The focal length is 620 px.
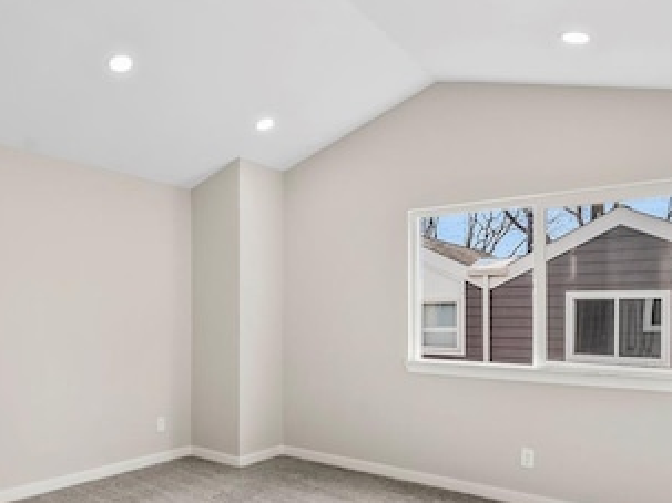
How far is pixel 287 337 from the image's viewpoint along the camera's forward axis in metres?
5.23

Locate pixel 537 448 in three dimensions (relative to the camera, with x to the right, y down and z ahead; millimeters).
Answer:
(1252, 1271, 4031)

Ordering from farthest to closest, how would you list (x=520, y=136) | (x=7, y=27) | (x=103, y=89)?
(x=520, y=136), (x=103, y=89), (x=7, y=27)

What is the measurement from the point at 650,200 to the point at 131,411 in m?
3.75

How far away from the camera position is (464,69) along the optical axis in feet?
13.7

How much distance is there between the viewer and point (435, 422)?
4.42 metres

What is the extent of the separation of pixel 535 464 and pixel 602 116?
2154 mm

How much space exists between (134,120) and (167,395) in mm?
2200

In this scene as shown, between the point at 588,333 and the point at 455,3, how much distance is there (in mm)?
2179

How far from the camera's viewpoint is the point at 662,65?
135 inches

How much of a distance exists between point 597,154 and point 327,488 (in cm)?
273

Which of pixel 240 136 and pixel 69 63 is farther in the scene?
pixel 240 136

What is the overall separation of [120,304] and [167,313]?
0.47m

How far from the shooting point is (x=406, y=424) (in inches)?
179

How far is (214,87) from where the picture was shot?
390cm

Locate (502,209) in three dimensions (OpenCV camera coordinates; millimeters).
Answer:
(1086, -255, 4470)

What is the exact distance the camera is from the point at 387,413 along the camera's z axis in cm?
463

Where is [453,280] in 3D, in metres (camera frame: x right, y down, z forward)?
(0.82, 0.24, 4.70)

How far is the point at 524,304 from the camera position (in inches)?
172

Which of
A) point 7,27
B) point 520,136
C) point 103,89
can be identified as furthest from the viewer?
point 520,136

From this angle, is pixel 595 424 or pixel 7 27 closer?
pixel 7 27

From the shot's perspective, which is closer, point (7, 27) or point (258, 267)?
point (7, 27)

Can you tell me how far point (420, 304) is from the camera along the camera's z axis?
476 centimetres
